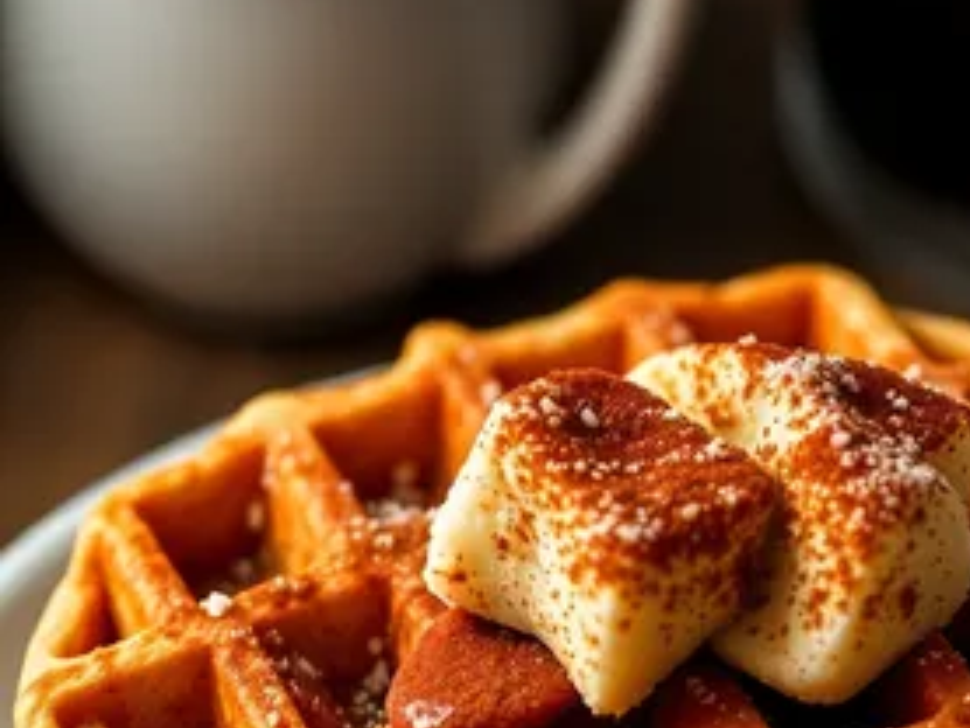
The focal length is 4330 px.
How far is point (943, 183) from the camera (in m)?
0.639
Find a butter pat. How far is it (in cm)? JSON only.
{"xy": [838, 505], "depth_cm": 45.3}
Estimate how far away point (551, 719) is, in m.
0.460
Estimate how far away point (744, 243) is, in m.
0.673
